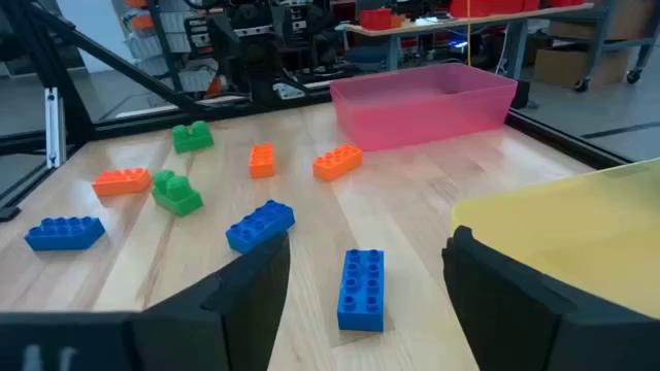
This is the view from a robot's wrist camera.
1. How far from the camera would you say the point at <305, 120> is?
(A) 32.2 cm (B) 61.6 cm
(B)
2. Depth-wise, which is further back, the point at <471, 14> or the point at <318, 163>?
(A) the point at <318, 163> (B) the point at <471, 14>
(B)
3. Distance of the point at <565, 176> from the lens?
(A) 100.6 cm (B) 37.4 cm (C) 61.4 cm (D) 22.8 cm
(B)
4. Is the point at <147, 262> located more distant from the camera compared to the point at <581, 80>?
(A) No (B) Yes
(A)
